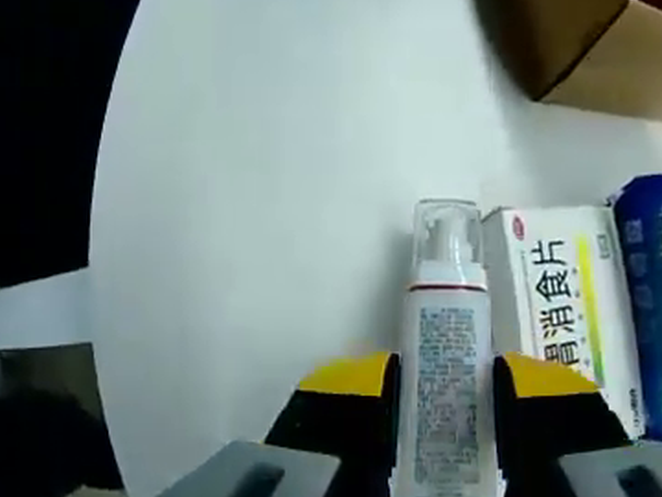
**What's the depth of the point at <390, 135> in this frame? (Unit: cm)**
About 18.5cm

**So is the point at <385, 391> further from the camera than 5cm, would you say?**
Yes

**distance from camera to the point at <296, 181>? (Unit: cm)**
About 17.7cm

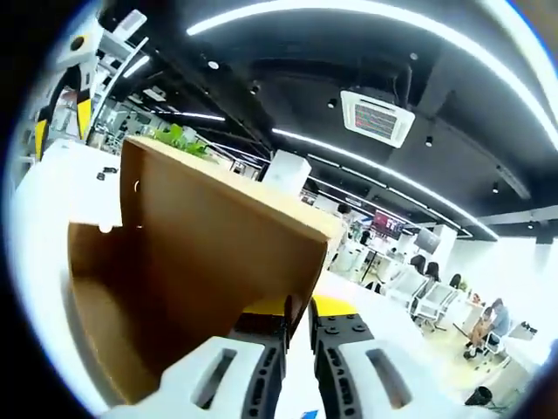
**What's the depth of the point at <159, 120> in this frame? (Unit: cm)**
About 460.3cm

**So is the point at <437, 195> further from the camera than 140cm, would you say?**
Yes

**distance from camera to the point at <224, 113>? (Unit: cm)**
About 395.1cm

